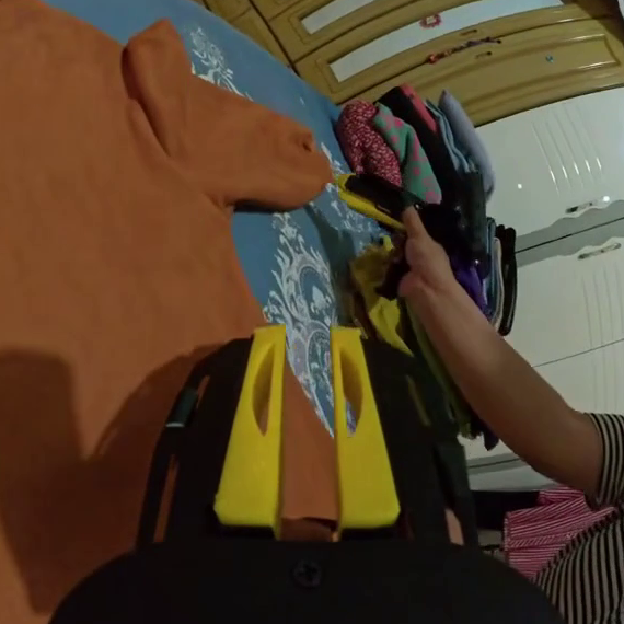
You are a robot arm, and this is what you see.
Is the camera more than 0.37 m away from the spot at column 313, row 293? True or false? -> true
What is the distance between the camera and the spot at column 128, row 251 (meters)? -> 0.270 m
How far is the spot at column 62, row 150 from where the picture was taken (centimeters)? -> 22.3 cm
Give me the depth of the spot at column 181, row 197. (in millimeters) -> 340 mm
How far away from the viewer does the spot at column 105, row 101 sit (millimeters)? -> 275 mm
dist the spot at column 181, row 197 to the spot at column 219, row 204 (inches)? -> 2.4 in
